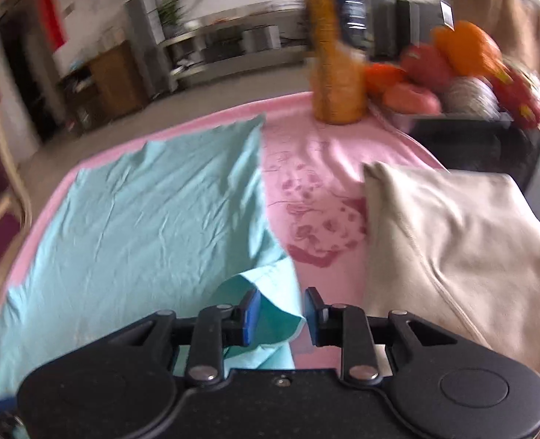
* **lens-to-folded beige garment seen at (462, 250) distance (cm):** 16.7
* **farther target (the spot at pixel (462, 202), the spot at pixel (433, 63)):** spot at pixel (433, 63)
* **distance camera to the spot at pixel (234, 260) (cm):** 23.5
